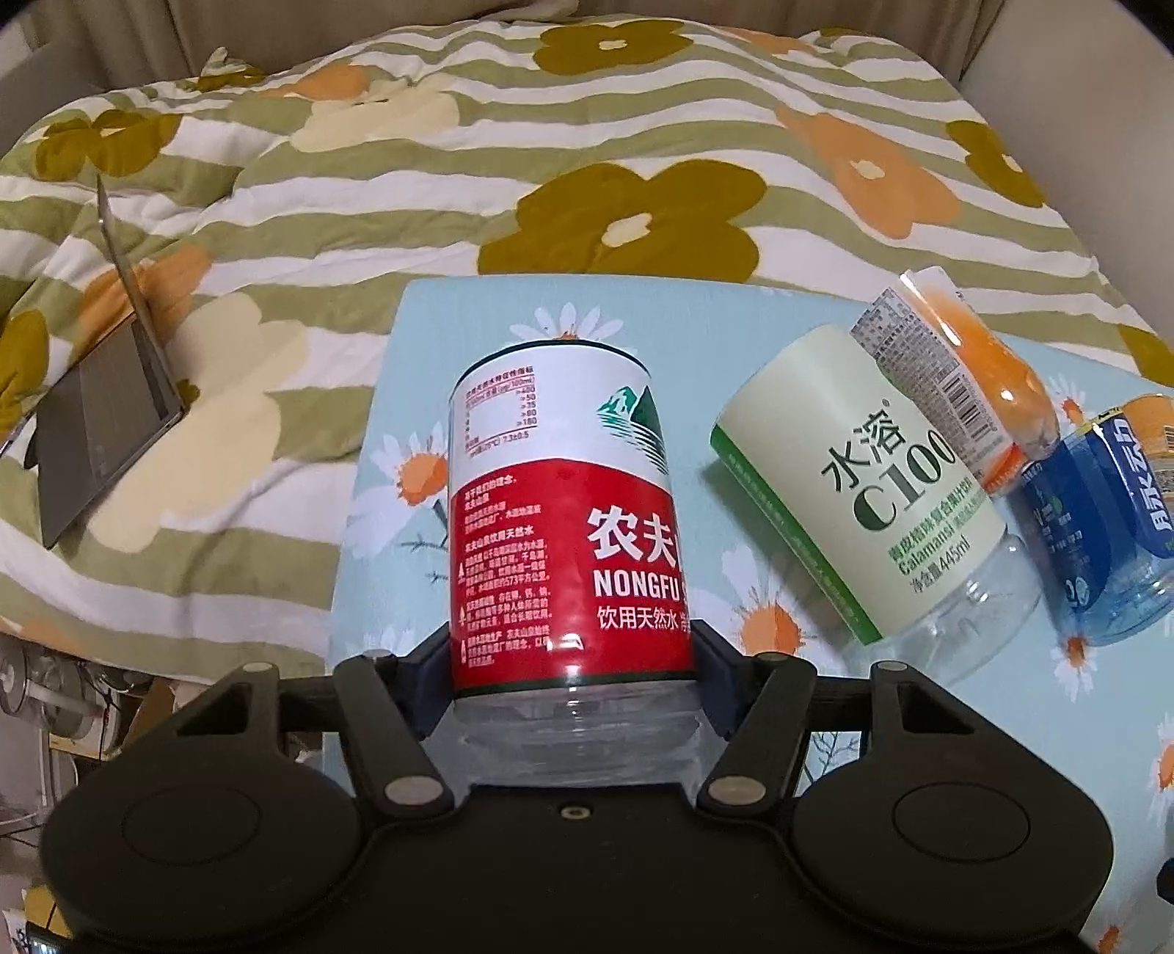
**Question:** Sorting the image centre and the laptop @ 116,402 by x descending, which comes first, the object or the centre?
**Answer:** the centre

**Question:** First claim: the red label @ 569,588 is not nearer the camera than the laptop @ 116,402. Second claim: the laptop @ 116,402 is not nearer the camera than the red label @ 569,588. Which is accurate, the second claim or the first claim?
**Answer:** the second claim

**Question:** If this were one lens of a stereo pair, which would show the larger disparity between left and right images: the red label @ 569,588 or the laptop @ 116,402?
**Answer:** the red label

**Question:** If you average the pixel positions of the laptop @ 116,402 and the red label @ 569,588, is the result to the left or right of the laptop @ 116,402?
**Answer:** right

